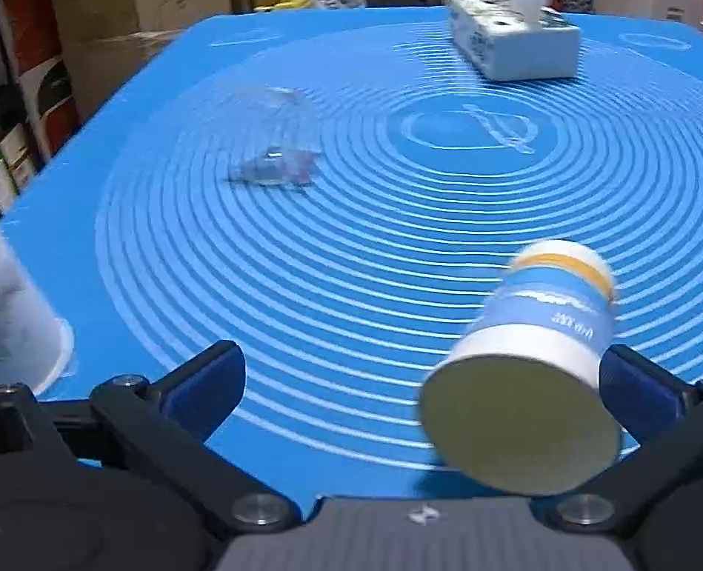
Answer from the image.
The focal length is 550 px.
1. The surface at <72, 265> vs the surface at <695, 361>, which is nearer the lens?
The surface at <695, 361>.
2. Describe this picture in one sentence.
A black two-fingered gripper is over a blue surface patterned with pale rings, with a paper cup on its side, a clear plastic item and a box farther back.
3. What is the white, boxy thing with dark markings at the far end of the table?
A tissue box
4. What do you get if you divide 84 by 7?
Dividing 84 by 7 gives 12.
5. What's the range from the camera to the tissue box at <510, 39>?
About 0.414 metres.
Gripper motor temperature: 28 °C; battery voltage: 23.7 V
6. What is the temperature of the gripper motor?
The gripper motor is at 28 °C.
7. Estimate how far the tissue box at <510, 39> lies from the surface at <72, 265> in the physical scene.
About 0.374 metres.
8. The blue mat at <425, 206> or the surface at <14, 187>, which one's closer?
The blue mat at <425, 206>.
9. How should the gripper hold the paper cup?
Squeeze it gently around its sides so that it doesn't get crushed.
